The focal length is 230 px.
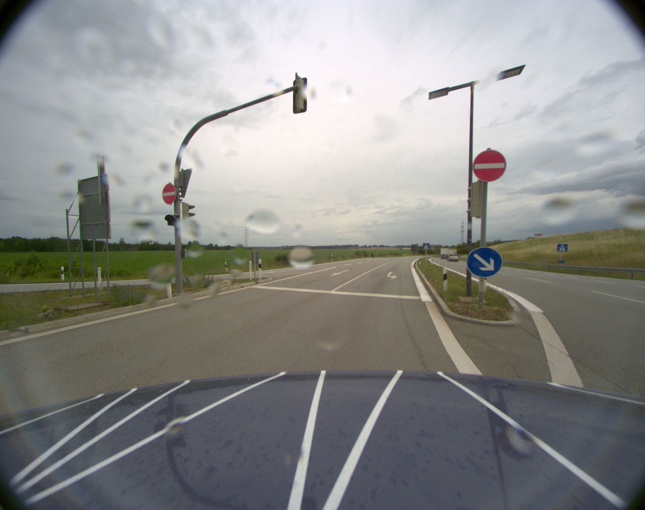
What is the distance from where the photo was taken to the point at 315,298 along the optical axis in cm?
822

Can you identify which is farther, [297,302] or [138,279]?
[138,279]

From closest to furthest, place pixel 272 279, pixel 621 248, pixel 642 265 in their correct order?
pixel 272 279 < pixel 642 265 < pixel 621 248

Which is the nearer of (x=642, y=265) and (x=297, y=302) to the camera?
(x=297, y=302)

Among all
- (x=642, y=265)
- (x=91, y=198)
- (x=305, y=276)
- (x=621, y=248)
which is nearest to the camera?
(x=91, y=198)

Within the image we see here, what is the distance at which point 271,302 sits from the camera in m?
7.76

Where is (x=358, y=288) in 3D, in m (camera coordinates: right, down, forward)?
(1.61, 1.45, 10.60)

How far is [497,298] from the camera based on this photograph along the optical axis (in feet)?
23.7

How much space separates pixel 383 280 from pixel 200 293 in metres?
9.43

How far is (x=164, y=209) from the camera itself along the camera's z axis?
26.1ft

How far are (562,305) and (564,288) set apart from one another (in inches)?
206

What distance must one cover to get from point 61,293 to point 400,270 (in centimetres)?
2173

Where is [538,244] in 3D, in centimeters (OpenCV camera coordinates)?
(4670, -287, 4929)

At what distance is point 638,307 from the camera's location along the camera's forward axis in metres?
7.14

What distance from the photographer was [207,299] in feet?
26.9

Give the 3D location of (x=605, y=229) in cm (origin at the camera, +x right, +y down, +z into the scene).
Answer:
(5569, -545, 4485)

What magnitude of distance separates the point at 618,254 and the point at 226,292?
40.9m

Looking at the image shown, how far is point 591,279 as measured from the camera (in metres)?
16.2

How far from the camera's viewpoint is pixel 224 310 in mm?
6664

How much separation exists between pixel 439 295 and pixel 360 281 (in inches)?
205

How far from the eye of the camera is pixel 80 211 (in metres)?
8.86

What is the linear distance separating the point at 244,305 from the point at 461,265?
6318 millimetres

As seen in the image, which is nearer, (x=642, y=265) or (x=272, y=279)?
(x=272, y=279)
